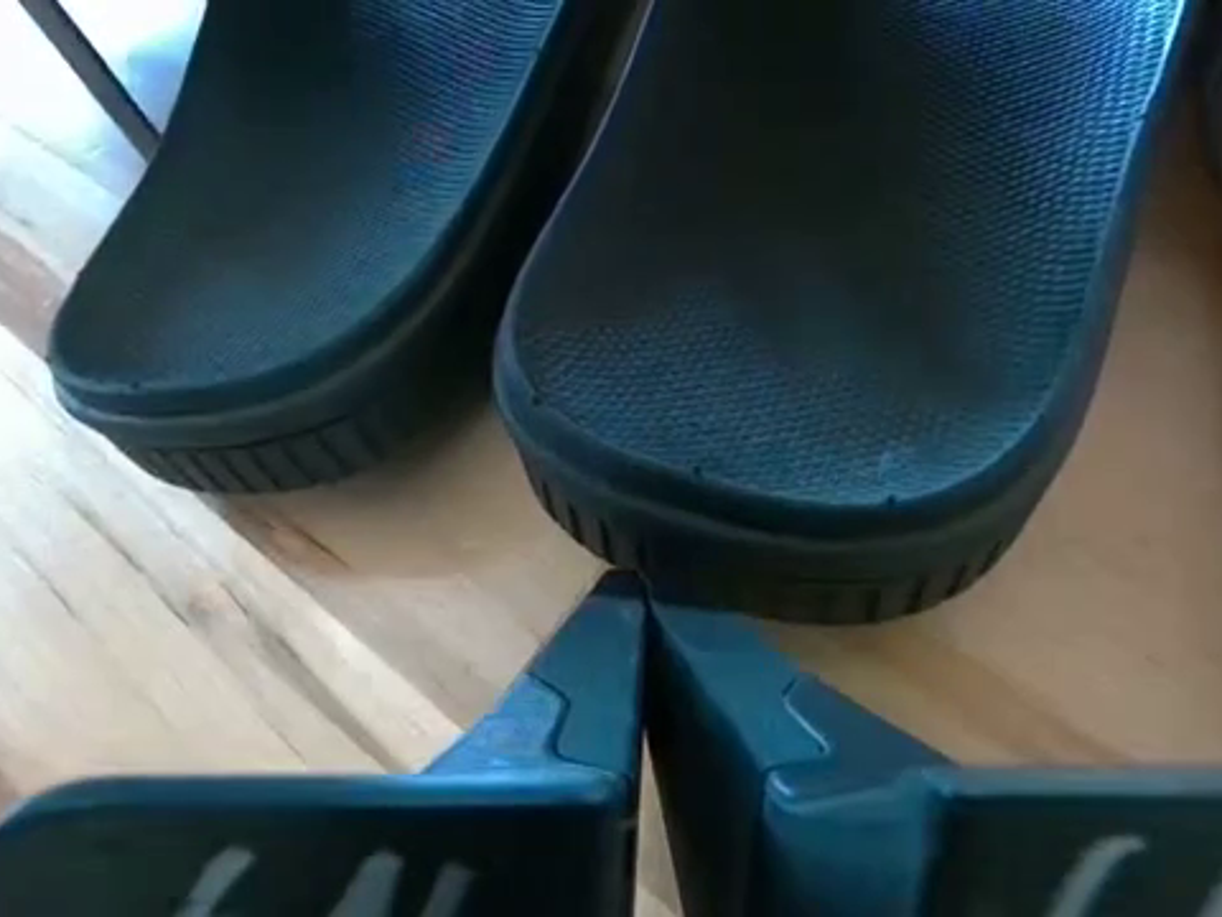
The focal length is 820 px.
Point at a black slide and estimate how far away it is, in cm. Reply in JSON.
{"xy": [805, 332], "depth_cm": 11.0}
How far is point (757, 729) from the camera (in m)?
0.06
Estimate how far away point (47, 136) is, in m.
0.24
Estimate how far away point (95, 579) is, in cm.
16.1
